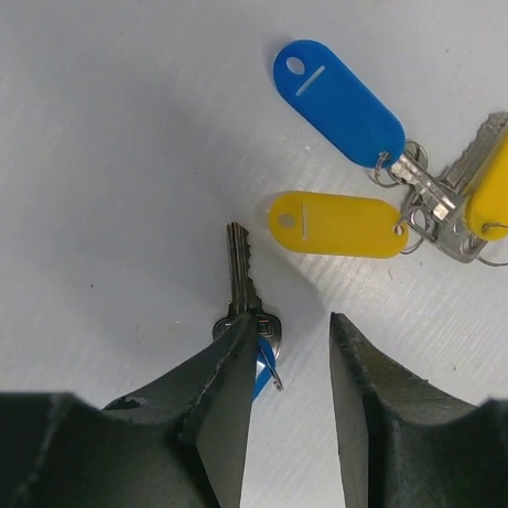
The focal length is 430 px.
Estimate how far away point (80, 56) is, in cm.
12.2
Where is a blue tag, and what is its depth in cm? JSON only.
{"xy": [312, 79], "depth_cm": 12.8}
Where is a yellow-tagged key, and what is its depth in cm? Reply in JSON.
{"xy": [310, 223], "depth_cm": 14.1}
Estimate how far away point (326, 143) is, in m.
0.143
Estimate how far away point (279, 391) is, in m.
0.164
